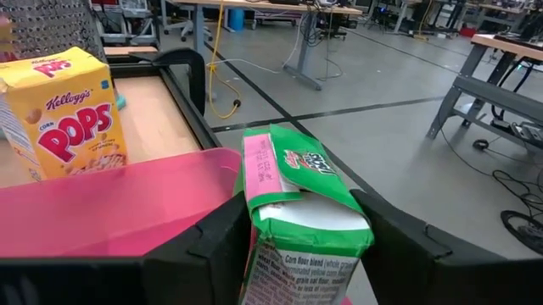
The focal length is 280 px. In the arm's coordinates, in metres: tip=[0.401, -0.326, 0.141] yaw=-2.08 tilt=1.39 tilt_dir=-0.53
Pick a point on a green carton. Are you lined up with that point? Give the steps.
Green carton: at (297, 203)
Spot straight below the gripper: (298, 201)
Gap right in the image ≈ -0.005 m
Gap up in the image ≈ -0.019 m
Image right, in the arm's axes = (cos(yaw), sin(yaw)) = (cos(-2.08), sin(-2.08)) = (-0.487, -0.873)
Image up, in the arm's axes = (-sin(yaw), cos(yaw)) = (0.873, -0.487)
Move = gap right * image right + gap up * image up = -0.005 * (-0.487, -0.873) + (-0.019) * (0.873, -0.487) = (-0.014, 0.014) m
Goal = tip + move = (0.401, -0.326) + (-0.014, 0.014) = (0.387, -0.312) m
Distance to move = sqrt((-0.014)^2 + 0.014^2) = 0.01980 m
Lined up (within 0.02 m)? 0.01980 < 0.02, so yes
